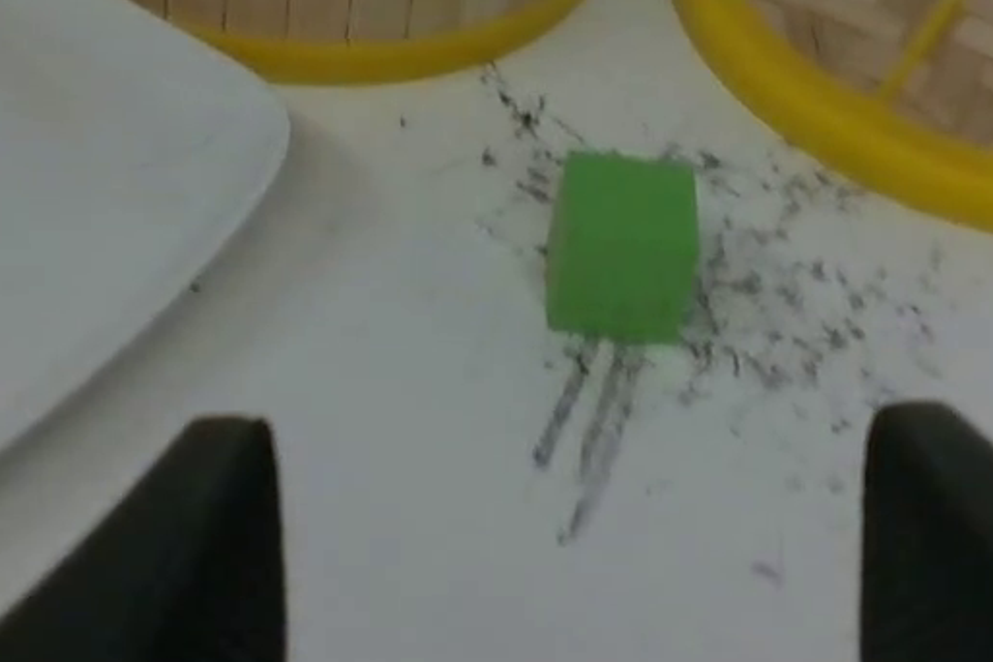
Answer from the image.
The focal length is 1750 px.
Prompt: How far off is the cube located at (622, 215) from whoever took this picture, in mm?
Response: about 455 mm

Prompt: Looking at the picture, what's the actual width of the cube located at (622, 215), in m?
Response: about 0.039 m

